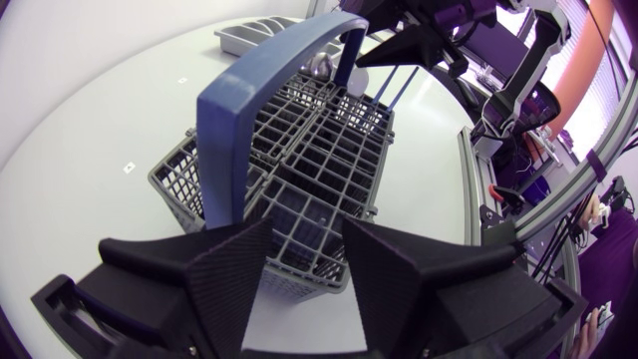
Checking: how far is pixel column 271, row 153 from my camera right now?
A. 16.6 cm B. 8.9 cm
A. 16.6 cm

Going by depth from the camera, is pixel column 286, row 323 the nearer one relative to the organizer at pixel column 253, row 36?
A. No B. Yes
B. Yes

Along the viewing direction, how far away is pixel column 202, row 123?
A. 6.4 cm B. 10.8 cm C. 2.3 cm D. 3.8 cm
A. 6.4 cm

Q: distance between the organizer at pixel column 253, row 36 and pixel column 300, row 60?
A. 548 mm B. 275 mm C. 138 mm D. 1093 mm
A. 548 mm

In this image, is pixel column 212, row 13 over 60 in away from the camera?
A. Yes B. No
B. No

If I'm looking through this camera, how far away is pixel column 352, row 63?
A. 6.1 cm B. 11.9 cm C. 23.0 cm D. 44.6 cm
C. 23.0 cm

